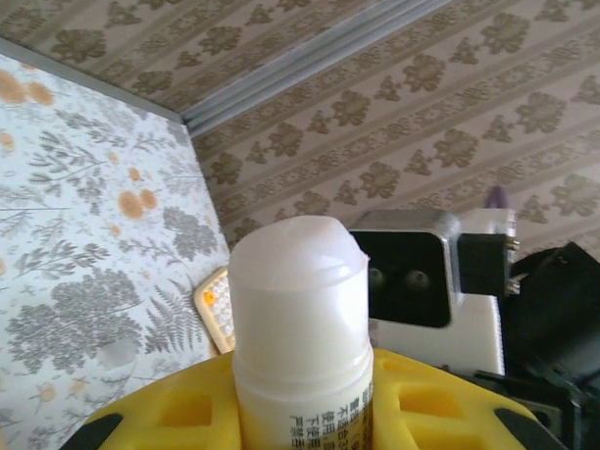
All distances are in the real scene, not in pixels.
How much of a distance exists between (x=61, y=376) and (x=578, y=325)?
1.279 ft

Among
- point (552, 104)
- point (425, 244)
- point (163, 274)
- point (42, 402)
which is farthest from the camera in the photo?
point (552, 104)

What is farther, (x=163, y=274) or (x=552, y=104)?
(x=552, y=104)

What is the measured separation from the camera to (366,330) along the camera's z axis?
0.062 meters

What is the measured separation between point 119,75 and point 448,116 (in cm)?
53.4

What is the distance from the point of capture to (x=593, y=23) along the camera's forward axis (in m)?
0.580

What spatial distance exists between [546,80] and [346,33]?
335mm

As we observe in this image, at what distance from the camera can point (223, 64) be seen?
2.157 feet

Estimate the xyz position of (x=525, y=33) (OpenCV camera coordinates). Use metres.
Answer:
(0.361, -0.306, 0.607)

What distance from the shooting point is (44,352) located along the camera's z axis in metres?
0.331

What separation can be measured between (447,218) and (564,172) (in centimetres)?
58.6

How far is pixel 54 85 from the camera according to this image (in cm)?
45.9

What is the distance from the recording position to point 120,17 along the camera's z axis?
478 millimetres

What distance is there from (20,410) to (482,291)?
1.153 feet

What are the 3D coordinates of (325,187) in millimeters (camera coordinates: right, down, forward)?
(48, -69, 709)

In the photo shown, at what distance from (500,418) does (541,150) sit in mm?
665

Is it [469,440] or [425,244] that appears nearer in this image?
[469,440]

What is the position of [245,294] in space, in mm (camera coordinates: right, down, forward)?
(-8, 10, 54)

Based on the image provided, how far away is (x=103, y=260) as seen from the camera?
1.405ft

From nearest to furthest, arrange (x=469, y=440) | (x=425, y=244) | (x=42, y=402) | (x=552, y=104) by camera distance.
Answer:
(x=469, y=440), (x=425, y=244), (x=42, y=402), (x=552, y=104)

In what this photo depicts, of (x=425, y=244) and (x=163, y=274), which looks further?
(x=163, y=274)

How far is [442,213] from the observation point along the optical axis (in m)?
0.143

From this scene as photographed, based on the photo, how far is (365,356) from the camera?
6.1 cm
